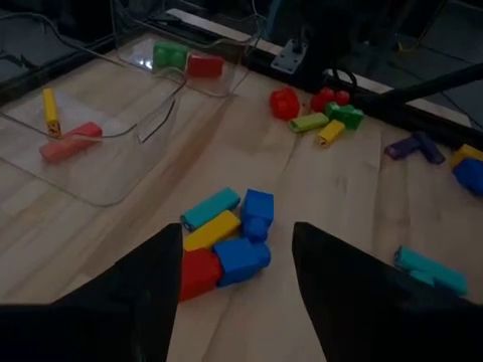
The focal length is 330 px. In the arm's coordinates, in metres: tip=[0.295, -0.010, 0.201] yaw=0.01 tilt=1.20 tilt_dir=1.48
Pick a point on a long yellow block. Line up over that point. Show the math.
Long yellow block: at (223, 224)
Going straight down, the gripper lands: below the picture
Offset right in the picture ≈ 0.047 m
Offset up in the picture ≈ 0.169 m
Picture right, in the arm's axes = (cos(yaw), sin(yaw)) = (cos(0.01), sin(0.01)) = (1.000, 0.010)
Picture up, in the arm's axes = (-sin(yaw), cos(yaw)) = (-0.010, 1.000)
Move = offset right × picture right + offset up × picture up = 0.047 × (1.000, 0.010) + 0.169 × (-0.010, 1.000) = (0.045, 0.169) m
Goal = tip + move = (0.295, -0.010) + (0.045, 0.169) = (0.340, 0.159) m
Distance to move = √(0.045² + 0.169²) = 0.175 m
Lined up before moving (within 0.02 m)? 0.175 ≥ 0.02, so no
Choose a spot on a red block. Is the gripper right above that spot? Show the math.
Red block: at (201, 262)
Going straight down, the gripper lands: below the picture
Offset right in the picture ≈ 0.021 m
Offset up in the picture ≈ 0.108 m
Picture right, in the arm's axes = (cos(yaw), sin(yaw)) = (cos(0.01), sin(0.01)) = (1.000, 0.010)
Picture up, in the arm's axes = (-sin(yaw), cos(yaw)) = (-0.010, 1.000)
Move = offset right × picture right + offset up × picture up = 0.021 × (1.000, 0.010) + 0.108 × (-0.010, 1.000) = (0.020, 0.108) m
Goal = tip + move = (0.295, -0.010) + (0.020, 0.108) = (0.315, 0.098) m
Distance to move = √(0.020² + 0.108²) = 0.110 m
Lined up (within 0.02 m)? 0.110 ≥ 0.02, so no
